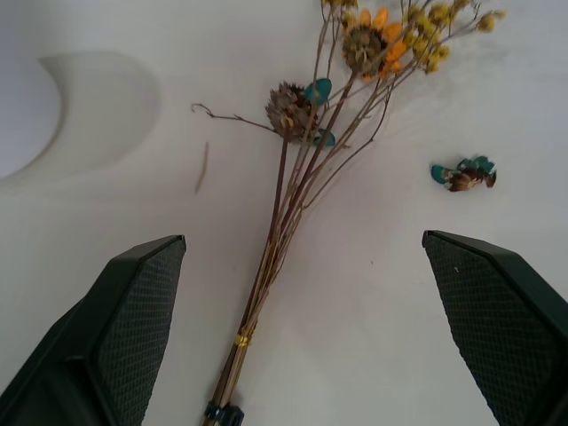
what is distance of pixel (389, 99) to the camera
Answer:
approximately 19.1 centimeters
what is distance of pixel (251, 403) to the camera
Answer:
approximately 14.9 centimeters
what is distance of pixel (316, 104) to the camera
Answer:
approximately 16.2 centimeters
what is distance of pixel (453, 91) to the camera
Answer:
approximately 19.6 centimeters
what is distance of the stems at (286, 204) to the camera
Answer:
approximately 16.9 centimeters
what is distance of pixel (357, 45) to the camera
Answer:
approximately 17.7 centimeters
